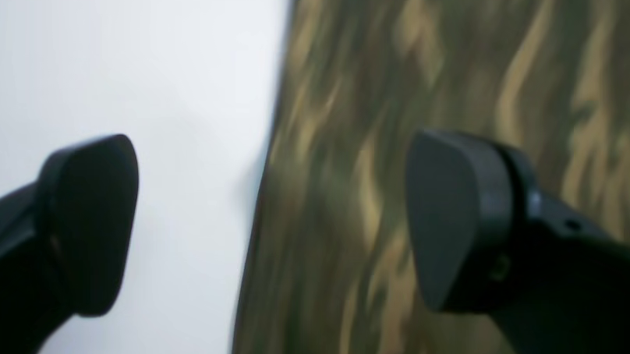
How far is the spot at (405,46) from me, looking through this camera? Measure in inches. Number only.
Answer: 8.5
is the camera less than 5.6 inches away from the spot at (439,267)
Write 1 for yes and 0 for no.
Answer: 1
Could you estimate how far the spot at (493,224) is from the camera? Measure in inches. Number only.
Answer: 2.8
Check which of the spot at (104,146) and the spot at (333,312) is farther from the camera.
Answer: spot at (333,312)
